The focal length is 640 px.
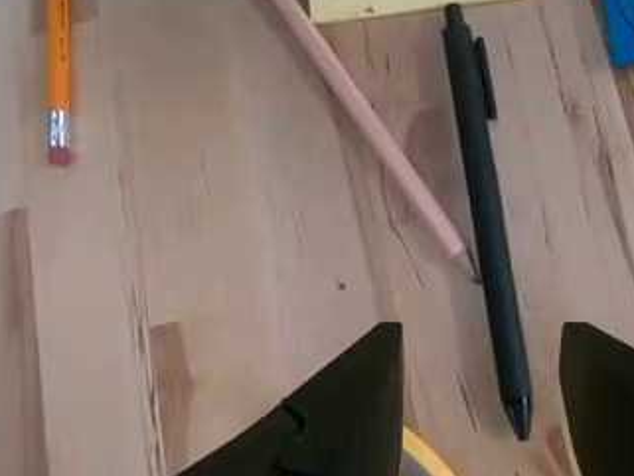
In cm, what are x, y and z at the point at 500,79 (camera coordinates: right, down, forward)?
(6.3, -5.4, 21.1)

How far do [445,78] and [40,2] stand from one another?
17.1cm

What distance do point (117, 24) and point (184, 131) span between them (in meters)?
0.06

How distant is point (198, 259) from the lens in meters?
0.24

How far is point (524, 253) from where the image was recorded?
198 millimetres

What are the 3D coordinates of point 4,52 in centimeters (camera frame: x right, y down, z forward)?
(-12.3, -7.5, 28.1)

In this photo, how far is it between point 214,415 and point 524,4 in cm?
17.6

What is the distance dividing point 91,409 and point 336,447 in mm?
196

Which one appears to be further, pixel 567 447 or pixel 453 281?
pixel 453 281

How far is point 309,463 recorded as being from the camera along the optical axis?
0.202 ft

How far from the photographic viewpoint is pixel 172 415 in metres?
0.23

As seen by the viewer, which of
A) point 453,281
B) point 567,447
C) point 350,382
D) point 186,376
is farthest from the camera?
point 186,376

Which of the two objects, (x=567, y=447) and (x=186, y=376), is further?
(x=186, y=376)

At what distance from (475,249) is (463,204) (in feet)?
0.05

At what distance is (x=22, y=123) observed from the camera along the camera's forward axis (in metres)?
0.27

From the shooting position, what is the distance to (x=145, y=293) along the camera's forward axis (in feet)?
0.79

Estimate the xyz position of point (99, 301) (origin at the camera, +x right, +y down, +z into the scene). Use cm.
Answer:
(-7.6, 2.3, 24.6)

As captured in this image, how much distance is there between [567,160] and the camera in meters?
0.20

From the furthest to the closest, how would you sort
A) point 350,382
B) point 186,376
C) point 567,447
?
1. point 186,376
2. point 567,447
3. point 350,382

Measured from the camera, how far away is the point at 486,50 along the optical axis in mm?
214

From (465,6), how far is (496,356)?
122 mm

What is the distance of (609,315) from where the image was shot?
0.19 m
